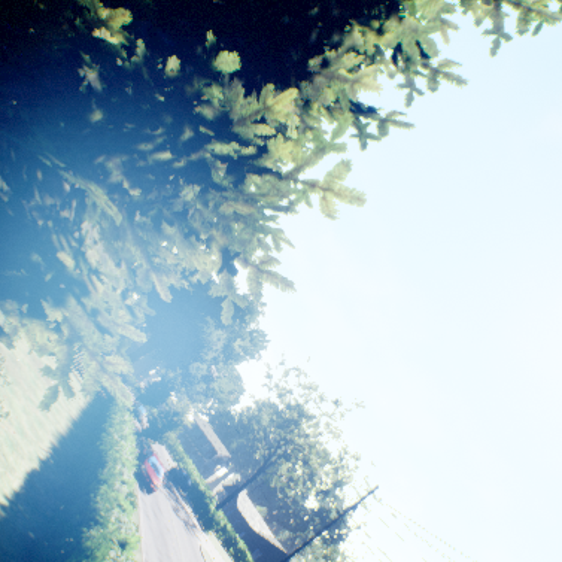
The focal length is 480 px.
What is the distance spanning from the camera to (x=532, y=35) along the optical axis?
599 inches

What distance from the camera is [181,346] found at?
7454 cm

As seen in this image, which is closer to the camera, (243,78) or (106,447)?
(243,78)

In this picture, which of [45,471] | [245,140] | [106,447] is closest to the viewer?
[245,140]

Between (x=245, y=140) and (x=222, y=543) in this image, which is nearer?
(x=245, y=140)

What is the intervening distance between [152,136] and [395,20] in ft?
11.9

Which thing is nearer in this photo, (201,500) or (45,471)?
(45,471)

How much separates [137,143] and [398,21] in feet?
12.6

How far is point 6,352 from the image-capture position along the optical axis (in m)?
17.1

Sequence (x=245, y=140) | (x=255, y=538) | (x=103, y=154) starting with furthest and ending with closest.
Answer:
(x=255, y=538) > (x=245, y=140) > (x=103, y=154)

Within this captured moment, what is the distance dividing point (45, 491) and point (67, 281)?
24.1ft

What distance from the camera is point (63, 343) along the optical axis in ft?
23.4

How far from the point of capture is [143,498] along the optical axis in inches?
972

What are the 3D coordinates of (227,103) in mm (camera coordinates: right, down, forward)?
(-815, -2467, 7212)

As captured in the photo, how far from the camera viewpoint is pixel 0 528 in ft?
25.9

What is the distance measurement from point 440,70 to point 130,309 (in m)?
7.67

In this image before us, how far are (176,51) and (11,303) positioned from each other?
5481mm

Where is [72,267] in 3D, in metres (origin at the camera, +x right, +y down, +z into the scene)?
(-3.21, -0.18, 7.10)

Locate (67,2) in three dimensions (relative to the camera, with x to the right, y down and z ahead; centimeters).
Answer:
(-195, -247, 454)

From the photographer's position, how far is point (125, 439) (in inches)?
700

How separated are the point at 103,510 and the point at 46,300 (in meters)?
4.33

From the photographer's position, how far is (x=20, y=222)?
7.55m

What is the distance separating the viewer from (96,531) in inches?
288
